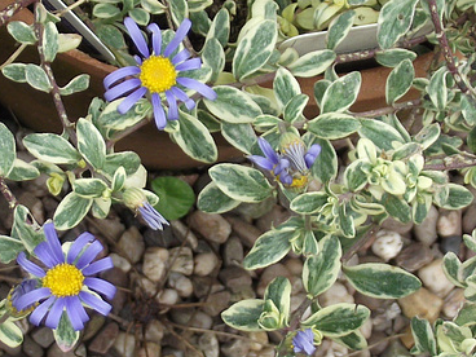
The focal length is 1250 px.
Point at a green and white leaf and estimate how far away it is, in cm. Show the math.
Pixel: (382, 281)
Edges: (344, 273), (419, 287)
Size in the image = sqrt((419 - 344)^2 + (287 - 273)^2) = 76 px
Real size: about 2.4 cm
Depth = focal length * real size / size in the image = 1250 * 2.4 / 76 = 39.5 cm
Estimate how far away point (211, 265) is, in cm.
48.3
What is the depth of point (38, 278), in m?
0.356
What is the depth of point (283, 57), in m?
0.393
